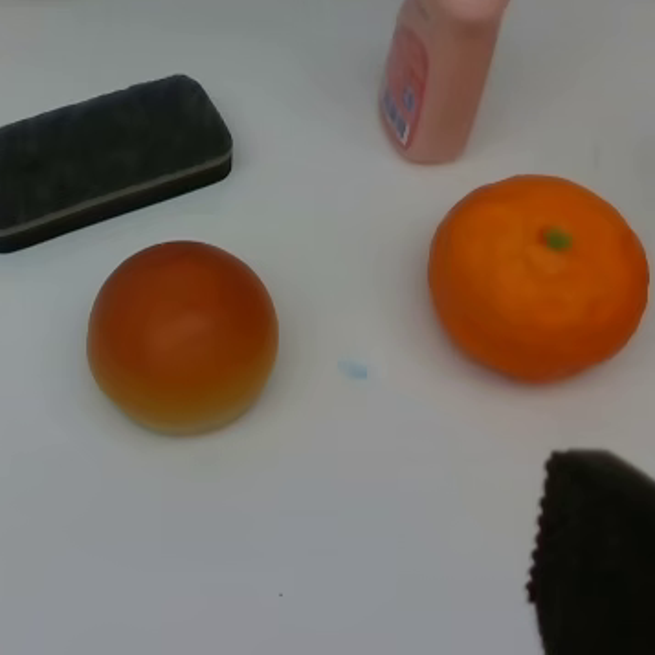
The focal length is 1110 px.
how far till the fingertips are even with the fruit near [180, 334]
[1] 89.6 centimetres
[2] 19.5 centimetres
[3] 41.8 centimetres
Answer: [2]
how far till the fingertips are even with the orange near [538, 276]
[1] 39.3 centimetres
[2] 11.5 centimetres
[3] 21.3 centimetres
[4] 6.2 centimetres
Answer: [3]
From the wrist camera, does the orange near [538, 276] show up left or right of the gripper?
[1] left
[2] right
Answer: [2]
